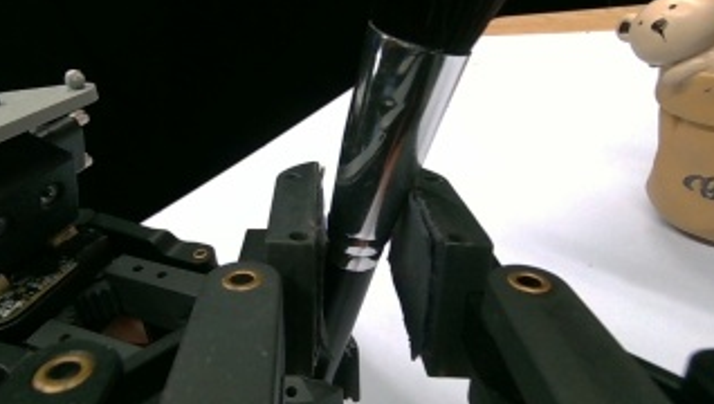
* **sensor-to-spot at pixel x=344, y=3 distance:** 48.8 inches.
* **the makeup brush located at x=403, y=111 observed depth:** 3.1 inches.
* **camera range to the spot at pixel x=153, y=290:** 5.9 inches.
